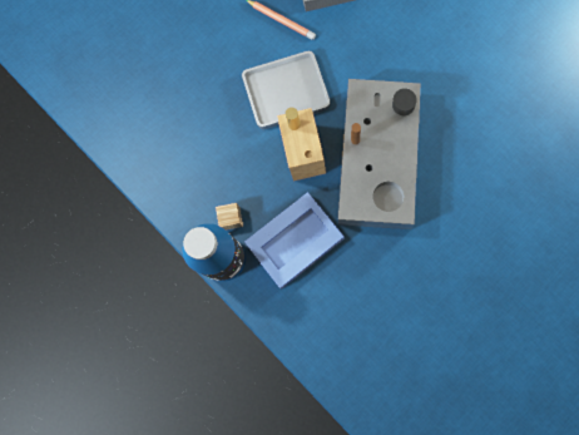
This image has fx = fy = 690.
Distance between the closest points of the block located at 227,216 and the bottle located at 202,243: 0.008m
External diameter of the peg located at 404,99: 0.027m
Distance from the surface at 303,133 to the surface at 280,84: 0.107m
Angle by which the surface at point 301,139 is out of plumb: 90°
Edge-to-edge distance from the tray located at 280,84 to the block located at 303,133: 0.010m
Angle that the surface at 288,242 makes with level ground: 0°
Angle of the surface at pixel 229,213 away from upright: 89°
